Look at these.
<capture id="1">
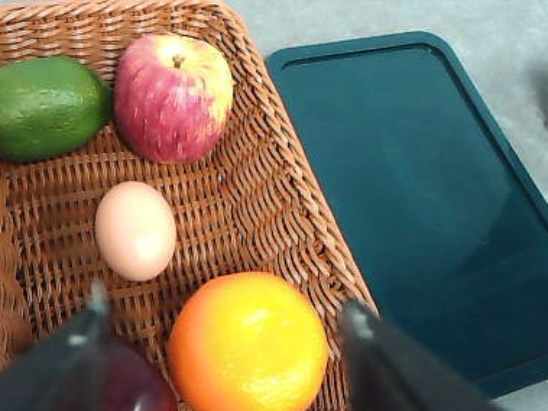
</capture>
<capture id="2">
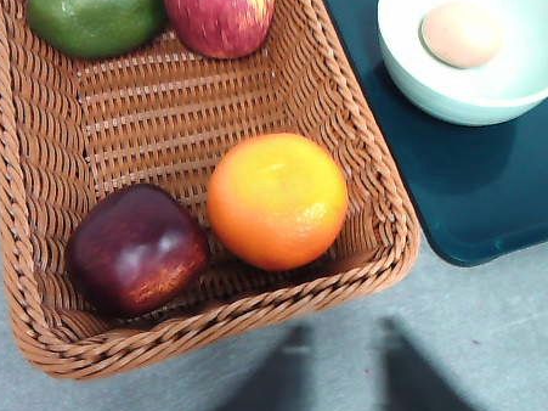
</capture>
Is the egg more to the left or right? Right
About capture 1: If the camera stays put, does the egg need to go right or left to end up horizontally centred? Right
